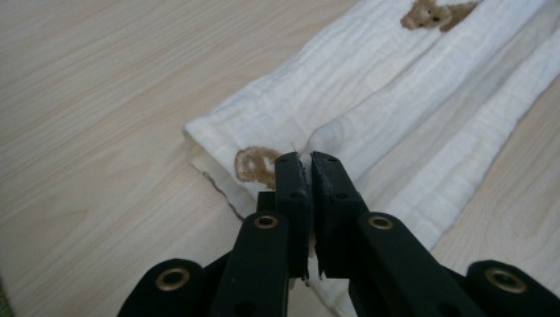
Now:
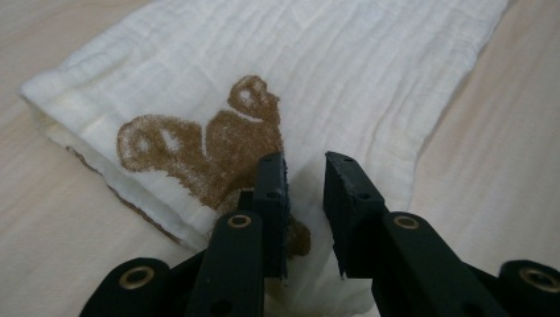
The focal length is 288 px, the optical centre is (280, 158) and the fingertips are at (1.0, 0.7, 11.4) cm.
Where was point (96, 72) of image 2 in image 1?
[226, 116]
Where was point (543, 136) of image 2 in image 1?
out of view
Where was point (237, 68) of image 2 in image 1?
[321, 120]
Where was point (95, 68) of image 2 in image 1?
[226, 114]
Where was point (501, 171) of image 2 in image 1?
out of view
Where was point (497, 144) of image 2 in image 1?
out of view
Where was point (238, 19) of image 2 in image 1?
[324, 84]
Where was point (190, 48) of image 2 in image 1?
[288, 103]
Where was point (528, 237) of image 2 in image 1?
out of view
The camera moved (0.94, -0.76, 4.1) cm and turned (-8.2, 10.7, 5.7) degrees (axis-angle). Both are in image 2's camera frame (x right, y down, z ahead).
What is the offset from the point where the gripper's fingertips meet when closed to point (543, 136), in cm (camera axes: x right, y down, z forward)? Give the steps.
In image 1: out of view, so can't triangulate
Depth by eye ≈ 13.7 cm
Right of the camera ≈ 12.7 cm
Down from the camera ≈ -1.1 cm
Offset = (right, down, depth) − fingertips = (12.7, -1.1, 13.7) − (1.0, 0.7, 11.4) = (11.7, -1.8, 2.3) cm
Would the fingertips close on that exact spot? no
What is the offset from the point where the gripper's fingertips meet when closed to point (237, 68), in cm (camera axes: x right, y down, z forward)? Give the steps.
In image 1: (321, 120)
Lens distortion: small
Without the rotation = (321, 120) rotated by (8.2, -10.7, -5.7) degrees = (261, 76)
Parallax in x = 261 − 237 = 24 px
Pixels from centre = 261 − 280 = -19 px
Depth = (focal length × move right − pixels from centre × move ahead) ÷ parallax = (288 × 0.94 − (-19) × 4.1) ÷ 24 = (270.72 − (-77.9)) ÷ 24 = 348.62 ÷ 24 = 14.5 cm
Right of the camera = (x − centre x) × depth ÷ focal length = (237 − 280) × 14.5 ÷ 288 = -2.2 cm
Down from the camera = (y − centre y) × depth ÷ focal length = (68 − 158) × 14.5 ÷ 288 = -4.5 cm
Offset = (right, down, depth) − fingertips = (-2.2, -4.5, 14.5) − (1.0, 0.7, 11.4) = (-3.2, -5.2, 3.1) cm
Would the fingertips close on that exact spot? no
